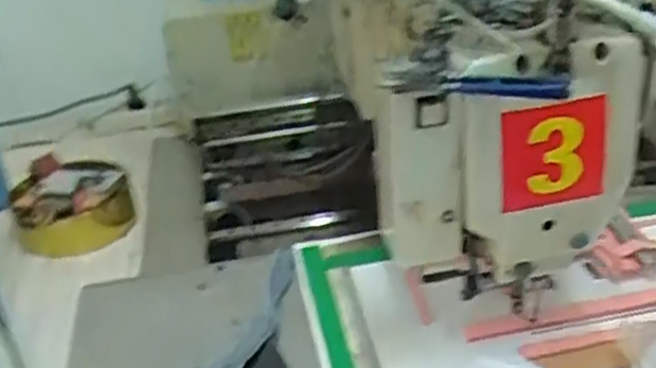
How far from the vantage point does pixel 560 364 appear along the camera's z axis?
0.56 meters

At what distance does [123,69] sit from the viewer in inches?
47.98

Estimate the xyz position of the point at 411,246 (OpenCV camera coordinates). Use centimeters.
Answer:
(5.6, 4.2, 50.3)

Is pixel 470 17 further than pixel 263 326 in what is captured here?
No

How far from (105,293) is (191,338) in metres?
0.11

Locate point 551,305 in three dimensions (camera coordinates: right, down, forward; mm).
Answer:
(181, 99, 611)

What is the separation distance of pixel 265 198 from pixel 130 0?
457 mm

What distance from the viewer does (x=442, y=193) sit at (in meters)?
0.47

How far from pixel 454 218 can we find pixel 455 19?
0.410ft

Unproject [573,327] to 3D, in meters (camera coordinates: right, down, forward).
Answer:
(0.193, 0.112, 0.592)

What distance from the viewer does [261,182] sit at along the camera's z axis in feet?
2.86

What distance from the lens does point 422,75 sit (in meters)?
0.47

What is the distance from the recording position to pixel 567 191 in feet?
1.58

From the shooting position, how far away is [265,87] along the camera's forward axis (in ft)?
2.91

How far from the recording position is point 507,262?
51.7 cm

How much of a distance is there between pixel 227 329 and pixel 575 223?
28.6cm

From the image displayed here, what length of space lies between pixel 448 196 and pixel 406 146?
0.152 ft

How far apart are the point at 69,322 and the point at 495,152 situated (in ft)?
1.29

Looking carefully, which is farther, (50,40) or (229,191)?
(50,40)

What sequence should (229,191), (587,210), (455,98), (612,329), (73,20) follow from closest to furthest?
(455,98) → (587,210) → (612,329) → (229,191) → (73,20)

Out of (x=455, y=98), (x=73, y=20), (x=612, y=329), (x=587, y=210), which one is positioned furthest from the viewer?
(x=73, y=20)

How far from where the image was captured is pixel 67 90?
1273mm

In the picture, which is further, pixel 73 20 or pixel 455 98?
pixel 73 20
